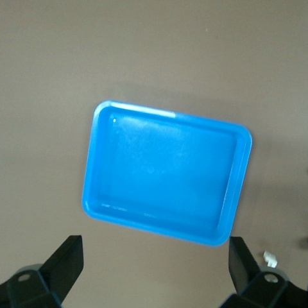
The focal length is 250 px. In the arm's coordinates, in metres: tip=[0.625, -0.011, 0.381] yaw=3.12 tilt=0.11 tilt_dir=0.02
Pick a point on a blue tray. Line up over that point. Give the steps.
Blue tray: pixel (166, 172)
Where the gripper would land: (186, 168)
Error right in the picture ≈ -0.046 m
Error up in the picture ≈ -0.009 m
Picture right, in the arm's axes = (cos(yaw), sin(yaw)) = (cos(3.12), sin(3.12)) = (-1.000, 0.022)
Picture up, in the arm's axes = (-sin(yaw), cos(yaw)) = (-0.022, -1.000)
Move = error right × picture right + error up × picture up = -0.046 × (-1.000, 0.022) + (-0.009) × (-0.022, -1.000) = (0.046, 0.008) m
Goal = tip + move = (0.625, -0.011) + (0.046, 0.008) = (0.671, -0.003) m
Length of the move = √(0.046² + 0.008²) = 0.047 m
Lined up before the move (within 0.02 m)? 0.047 ≥ 0.02, so no
